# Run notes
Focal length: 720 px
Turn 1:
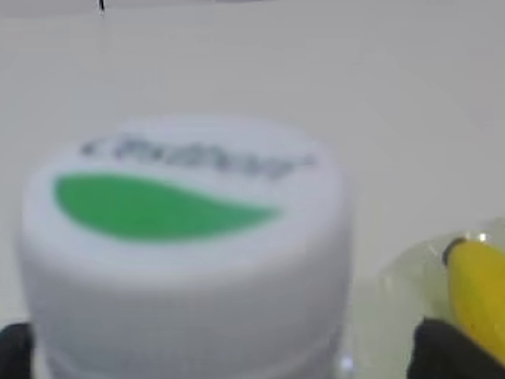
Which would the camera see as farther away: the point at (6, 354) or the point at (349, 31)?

The point at (349, 31).

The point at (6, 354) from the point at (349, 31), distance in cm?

Approximately 62.3 cm.

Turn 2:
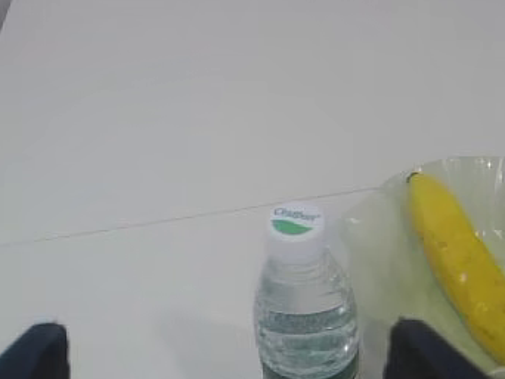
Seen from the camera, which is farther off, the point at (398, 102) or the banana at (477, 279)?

The point at (398, 102).

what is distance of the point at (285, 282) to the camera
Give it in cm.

Approximately 37.6 cm.

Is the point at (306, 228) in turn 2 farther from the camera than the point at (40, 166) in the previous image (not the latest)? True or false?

False.

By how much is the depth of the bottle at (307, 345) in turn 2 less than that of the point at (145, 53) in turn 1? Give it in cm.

26.9 cm.

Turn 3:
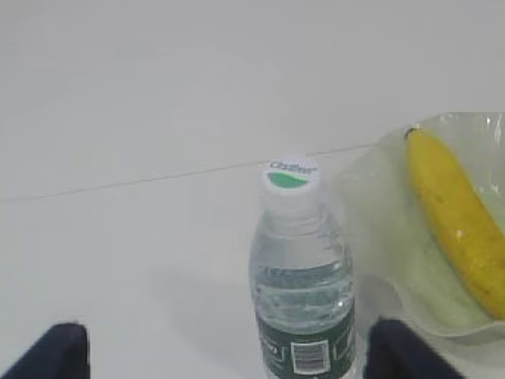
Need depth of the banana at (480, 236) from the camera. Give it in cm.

Approximately 50.2 cm.

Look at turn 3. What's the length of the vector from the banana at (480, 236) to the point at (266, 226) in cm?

Approximately 19.3 cm.

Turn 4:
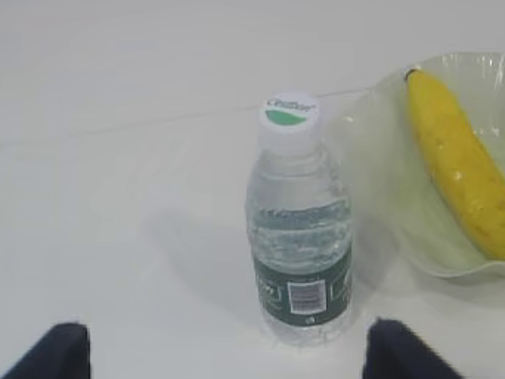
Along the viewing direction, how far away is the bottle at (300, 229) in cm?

Approximately 38.2 cm.

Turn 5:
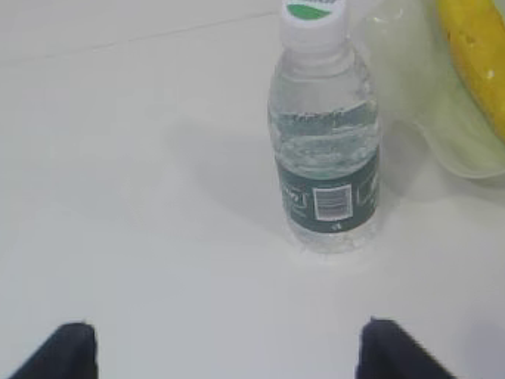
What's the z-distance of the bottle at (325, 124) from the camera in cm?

Approximately 36.4 cm.

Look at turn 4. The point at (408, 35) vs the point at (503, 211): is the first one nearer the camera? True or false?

False.

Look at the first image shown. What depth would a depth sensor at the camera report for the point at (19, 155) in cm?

Approximately 48.0 cm.

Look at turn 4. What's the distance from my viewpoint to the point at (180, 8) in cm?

Approximately 73.2 cm.

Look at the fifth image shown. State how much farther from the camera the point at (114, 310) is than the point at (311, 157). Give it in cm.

Approximately 7.0 cm.

